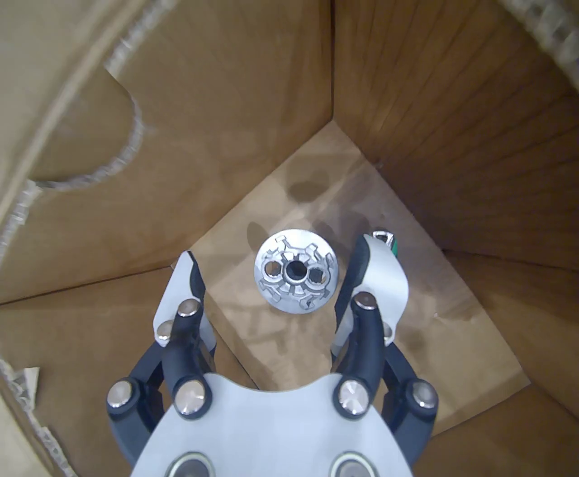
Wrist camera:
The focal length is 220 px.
The estimated depth of the box @ <235, 112> from the camera is 11cm.
Depth-wise, the point at <444, 411> exceeds the point at <417, 142> by 7cm.
From the lens, the round silver disc @ <296, 271> is about 16cm away.
In this image, the depth of the point at <184, 217> is roughly 17cm.
In camera coordinates, the point at <488, 315> has a depth of 17cm.
The camera sees the point at <72, 382> at a depth of 11cm.
